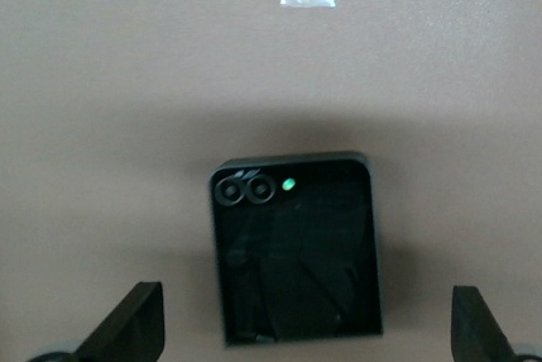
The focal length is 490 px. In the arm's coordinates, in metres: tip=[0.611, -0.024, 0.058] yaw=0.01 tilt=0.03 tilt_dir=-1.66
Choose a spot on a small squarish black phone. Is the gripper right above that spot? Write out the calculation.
Small squarish black phone: pixel (296, 247)
Going straight down, the gripper lands at: (316, 244)
Gap right in the image: about -0.008 m
Gap up in the image: about -0.001 m
Image right, in the arm's axes = (cos(yaw), sin(yaw)) = (cos(0.01), sin(0.01)) = (1.000, 0.010)
Image up, in the arm's axes = (-sin(yaw), cos(yaw)) = (-0.010, 1.000)
Move = gap right * image right + gap up * image up = -0.008 * (1.000, 0.010) + (-0.001) * (-0.010, 1.000) = (-0.008, -0.001) m
Target = tip + move = (0.611, -0.024) + (-0.008, -0.001) = (0.603, -0.025) m
Distance to move = sqrt((-0.008)^2 + (-0.001)^2) = 0.008 m
Lined up (within 0.02 m)? 0.008 < 0.02, so yes
